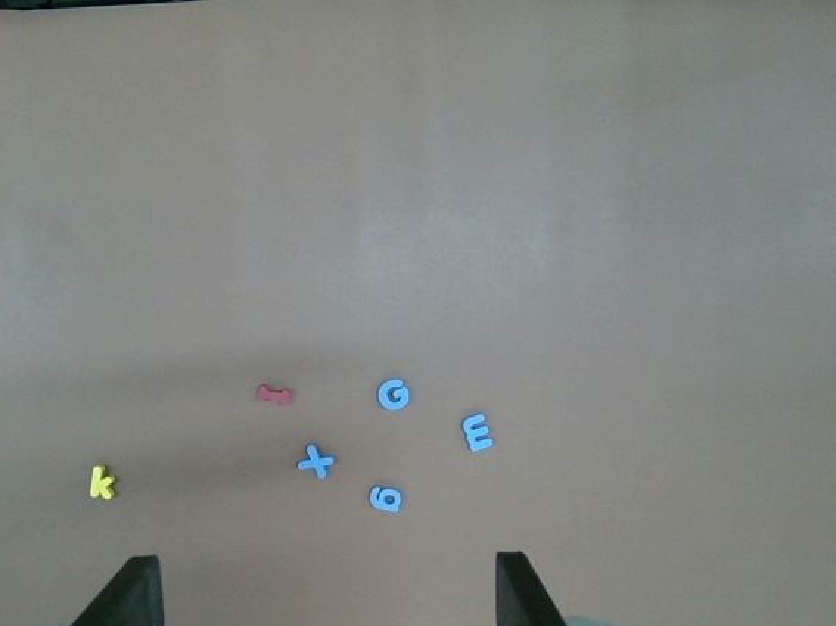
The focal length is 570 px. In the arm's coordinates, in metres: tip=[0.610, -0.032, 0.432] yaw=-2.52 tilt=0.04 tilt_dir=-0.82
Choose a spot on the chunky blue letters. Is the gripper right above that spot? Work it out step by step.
Chunky blue letters: pixel (394, 395)
Going straight down, the gripper lands at: (355, 378)
Offset right in the picture: about 0.041 m
Offset up in the picture: about -0.017 m
Picture right, in the arm's axes = (cos(yaw), sin(yaw)) = (cos(-2.52), sin(-2.52)) = (-0.813, -0.582)
Picture up, in the arm's axes = (-sin(yaw), cos(yaw)) = (0.582, -0.813)
Move = offset right * picture right + offset up * picture up = 0.041 * (-0.813, -0.582) + (-0.017) * (0.582, -0.813) = (-0.043, -0.010) m
Goal = tip + move = (0.610, -0.032) + (-0.043, -0.010) = (0.567, -0.042) m
Length of the move = sqrt((-0.043)^2 + (-0.010)^2) = 0.044 m
Lined up (within 0.02 m)? 0.044 >= 0.02, so no
